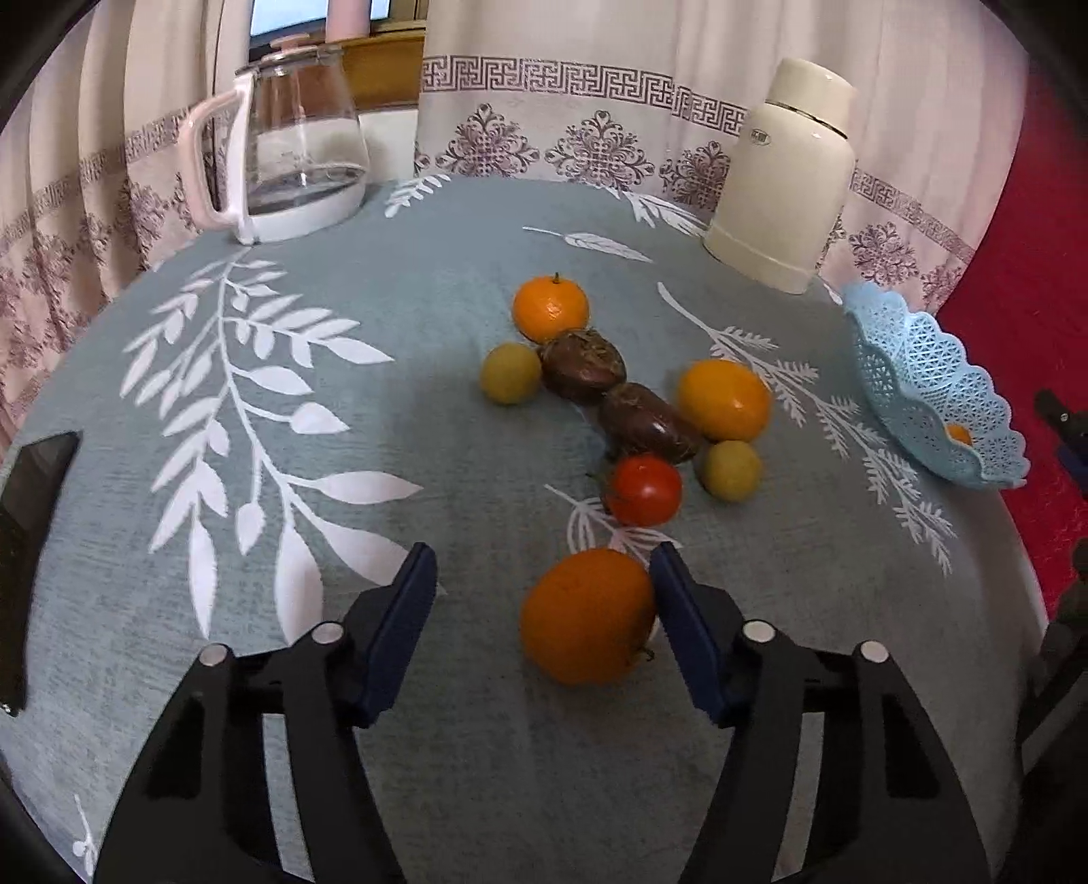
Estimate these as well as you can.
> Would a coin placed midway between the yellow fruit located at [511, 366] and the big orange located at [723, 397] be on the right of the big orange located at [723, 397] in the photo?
no
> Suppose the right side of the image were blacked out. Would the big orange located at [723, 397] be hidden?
yes
